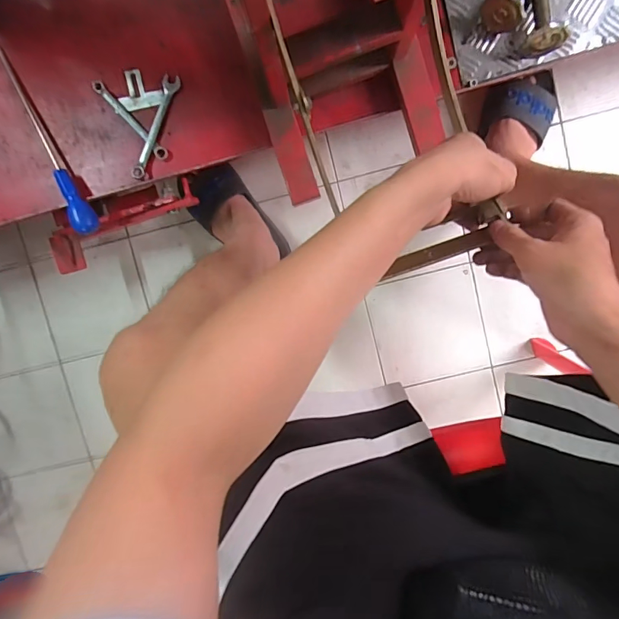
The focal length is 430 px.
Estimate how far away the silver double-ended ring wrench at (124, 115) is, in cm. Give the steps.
Edges: (96, 80), (166, 160)
Actual size across the line of sight ≈ 14.6 cm
Size in pixels = √((166 − 96)² + (160 − 80)²) = 106 px
Distance from the camera = focal length × actual size / size in pixels = 430 × 14.6 / 106 = 59.2 cm
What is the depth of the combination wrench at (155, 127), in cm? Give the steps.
Edges: (178, 76), (144, 179)
Actual size across the line of sight ≈ 15.0 cm
Size in pixels = √((178 − 144)² + (179 − 76)²) = 108 px
Distance from the camera = focal length × actual size / size in pixels = 430 × 15.0 / 108 = 59.7 cm
